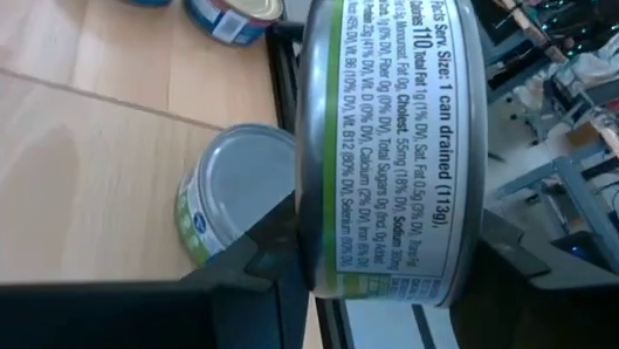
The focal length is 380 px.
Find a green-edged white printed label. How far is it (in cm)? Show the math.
Pixel: (387, 144)
Opposite edges: (325, 144), (458, 144)
Size in the image = 458 - 325 = 133 px
Real size: about 2.4 cm
Depth = focal length * real size / size in the image = 380 * 2.4 / 133 = 6.9 cm
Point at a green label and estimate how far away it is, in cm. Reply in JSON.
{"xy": [235, 202], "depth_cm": 17.1}
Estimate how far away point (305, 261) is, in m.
0.08
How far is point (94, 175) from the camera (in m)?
0.17
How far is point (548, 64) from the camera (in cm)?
294.8
